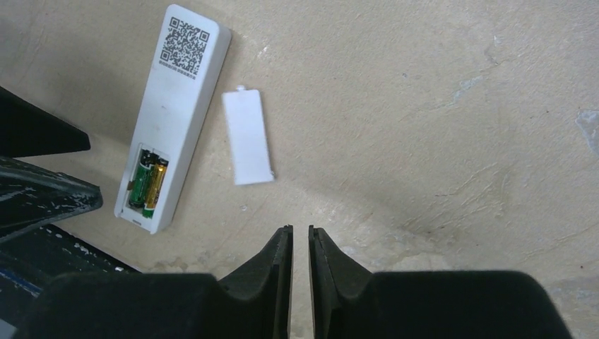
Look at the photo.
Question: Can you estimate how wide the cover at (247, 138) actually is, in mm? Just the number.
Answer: 26

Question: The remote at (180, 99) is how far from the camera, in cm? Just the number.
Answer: 19

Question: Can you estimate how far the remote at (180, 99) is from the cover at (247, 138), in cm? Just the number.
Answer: 5

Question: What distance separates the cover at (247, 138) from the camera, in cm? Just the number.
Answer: 21

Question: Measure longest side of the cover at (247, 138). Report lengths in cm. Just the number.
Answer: 7

